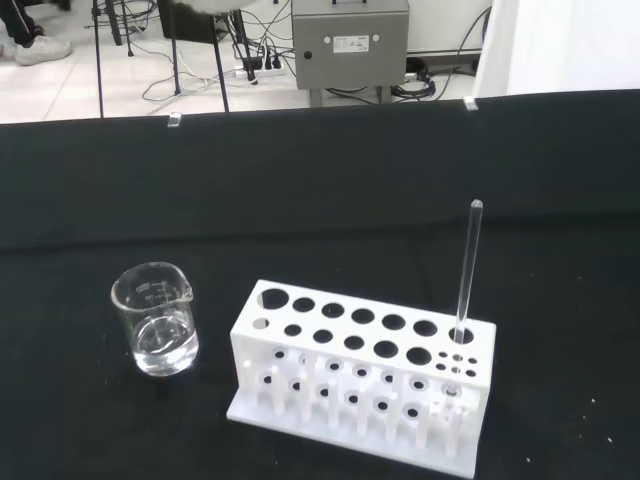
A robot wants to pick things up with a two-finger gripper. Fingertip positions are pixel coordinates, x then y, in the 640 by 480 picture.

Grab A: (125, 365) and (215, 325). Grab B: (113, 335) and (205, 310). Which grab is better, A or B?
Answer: B

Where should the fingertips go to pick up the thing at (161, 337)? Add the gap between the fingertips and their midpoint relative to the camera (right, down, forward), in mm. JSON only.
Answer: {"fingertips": [[106, 319], [199, 291]], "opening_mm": 90, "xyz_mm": [-165, 64, 601]}

